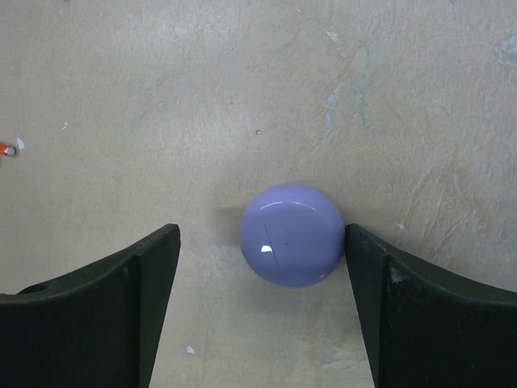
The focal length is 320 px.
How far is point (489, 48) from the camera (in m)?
0.122
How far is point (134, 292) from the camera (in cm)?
9.9
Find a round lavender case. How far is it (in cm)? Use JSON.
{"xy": [292, 225], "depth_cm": 14.3}
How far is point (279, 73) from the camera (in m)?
0.145
